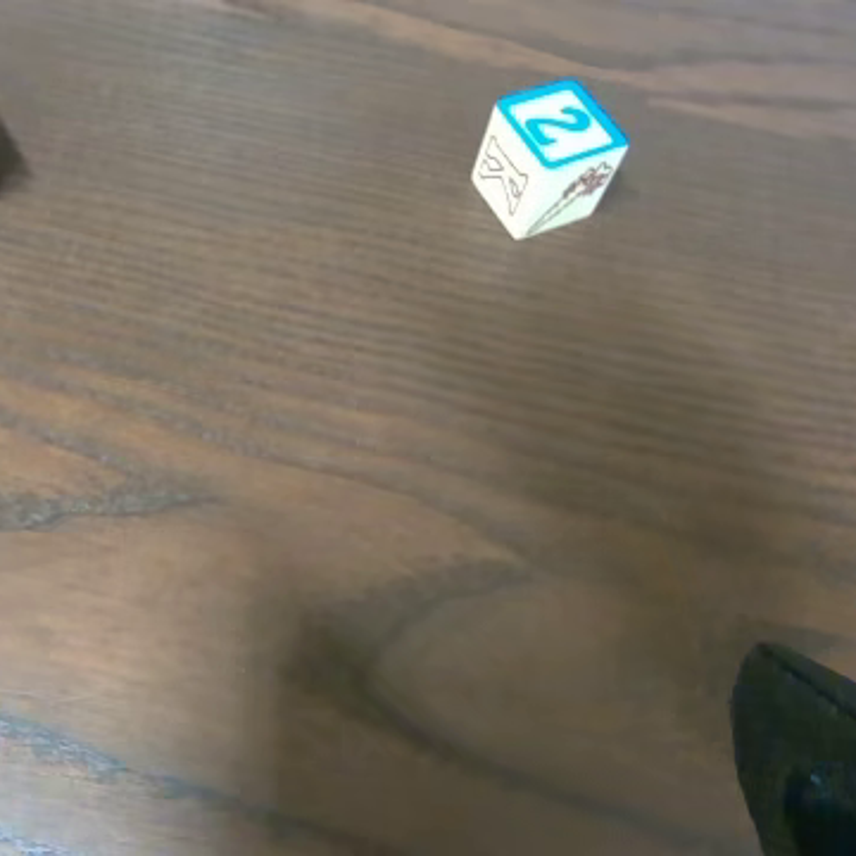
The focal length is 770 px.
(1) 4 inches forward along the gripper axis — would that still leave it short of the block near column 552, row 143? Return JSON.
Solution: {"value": true}
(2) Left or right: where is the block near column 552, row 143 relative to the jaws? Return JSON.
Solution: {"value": "right"}
